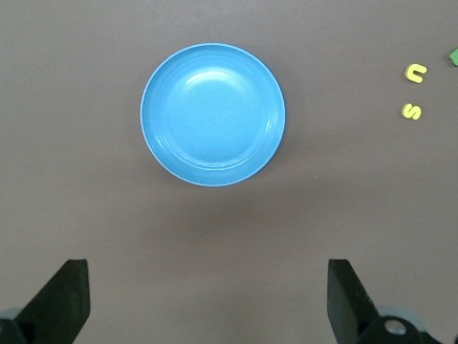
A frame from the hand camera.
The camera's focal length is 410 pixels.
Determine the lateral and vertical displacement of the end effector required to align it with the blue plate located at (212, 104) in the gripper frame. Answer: left by 2.2 centimetres; up by 4.1 centimetres
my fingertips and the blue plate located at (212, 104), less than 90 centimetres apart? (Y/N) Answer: Y
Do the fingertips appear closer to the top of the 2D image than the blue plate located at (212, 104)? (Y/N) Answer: N
